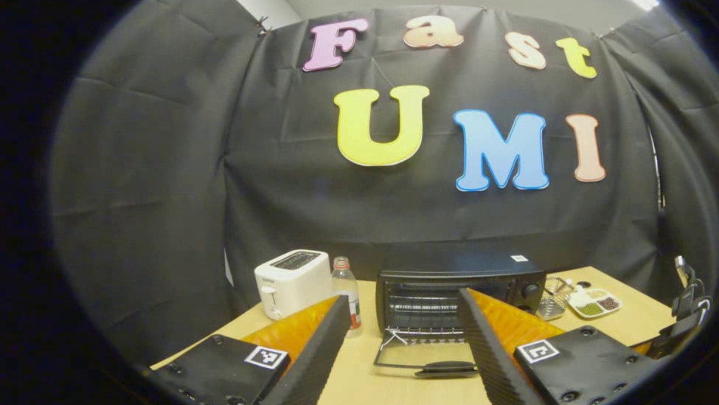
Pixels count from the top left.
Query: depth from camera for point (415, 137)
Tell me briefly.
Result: Around 75.0 centimetres.
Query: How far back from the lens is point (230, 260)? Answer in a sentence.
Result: It's 94.4 centimetres away.
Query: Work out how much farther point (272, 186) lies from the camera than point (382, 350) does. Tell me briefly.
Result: About 45.1 centimetres.
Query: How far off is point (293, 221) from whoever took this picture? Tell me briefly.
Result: 86.6 centimetres.
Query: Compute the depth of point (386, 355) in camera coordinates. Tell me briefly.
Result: Estimated at 39.9 centimetres.
